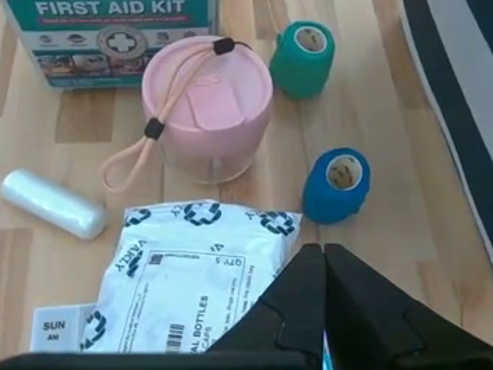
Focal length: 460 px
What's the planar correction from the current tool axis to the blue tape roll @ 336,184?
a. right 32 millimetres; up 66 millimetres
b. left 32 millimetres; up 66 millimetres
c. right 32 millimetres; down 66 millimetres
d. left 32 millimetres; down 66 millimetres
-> c
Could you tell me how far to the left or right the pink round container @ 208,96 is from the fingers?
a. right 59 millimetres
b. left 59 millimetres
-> b
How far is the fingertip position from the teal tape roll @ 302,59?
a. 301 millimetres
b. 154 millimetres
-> a
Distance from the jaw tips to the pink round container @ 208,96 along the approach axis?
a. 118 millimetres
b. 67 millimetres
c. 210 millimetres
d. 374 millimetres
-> c
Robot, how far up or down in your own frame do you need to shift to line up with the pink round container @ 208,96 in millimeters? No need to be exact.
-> Up 4 millimetres.
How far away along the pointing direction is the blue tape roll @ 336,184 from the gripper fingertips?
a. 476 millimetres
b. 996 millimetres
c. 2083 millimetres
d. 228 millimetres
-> d
